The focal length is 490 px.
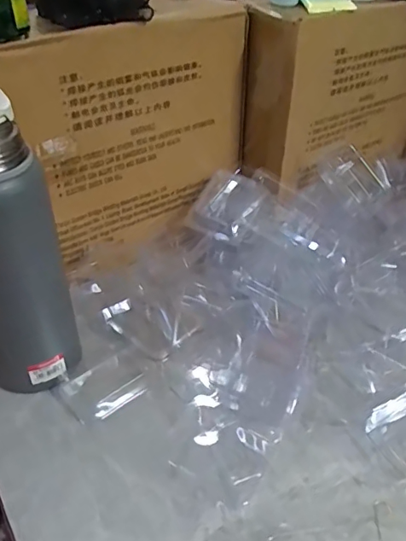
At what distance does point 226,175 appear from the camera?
60.4 centimetres

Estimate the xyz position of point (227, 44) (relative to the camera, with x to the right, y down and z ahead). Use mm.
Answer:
(26, -244, 523)

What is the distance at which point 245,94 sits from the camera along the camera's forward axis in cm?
57.0

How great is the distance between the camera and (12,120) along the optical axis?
34.0 cm

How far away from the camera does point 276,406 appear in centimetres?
44.6

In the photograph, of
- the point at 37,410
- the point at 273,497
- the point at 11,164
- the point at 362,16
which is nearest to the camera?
the point at 11,164

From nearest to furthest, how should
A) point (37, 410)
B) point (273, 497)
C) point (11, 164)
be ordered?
point (11, 164)
point (273, 497)
point (37, 410)

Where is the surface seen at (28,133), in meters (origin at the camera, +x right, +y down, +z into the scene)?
(-0.164, -0.129, 0.462)

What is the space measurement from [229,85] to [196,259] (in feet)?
0.66

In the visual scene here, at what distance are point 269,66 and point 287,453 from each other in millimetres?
397

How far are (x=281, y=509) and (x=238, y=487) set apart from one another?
37 mm

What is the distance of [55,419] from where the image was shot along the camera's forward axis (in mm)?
442

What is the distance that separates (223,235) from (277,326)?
0.445 ft

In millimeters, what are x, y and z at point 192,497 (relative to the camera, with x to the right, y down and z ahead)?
(-8, 178, 385)

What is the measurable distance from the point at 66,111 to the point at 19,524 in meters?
0.35

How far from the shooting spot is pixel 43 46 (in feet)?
1.37

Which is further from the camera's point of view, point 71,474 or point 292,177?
point 292,177

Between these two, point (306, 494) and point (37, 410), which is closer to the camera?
point (306, 494)

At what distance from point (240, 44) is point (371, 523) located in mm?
478

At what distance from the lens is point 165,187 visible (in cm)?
58.4

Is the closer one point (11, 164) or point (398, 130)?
point (11, 164)

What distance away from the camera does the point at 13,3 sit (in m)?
0.40

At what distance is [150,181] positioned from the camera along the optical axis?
1.858ft
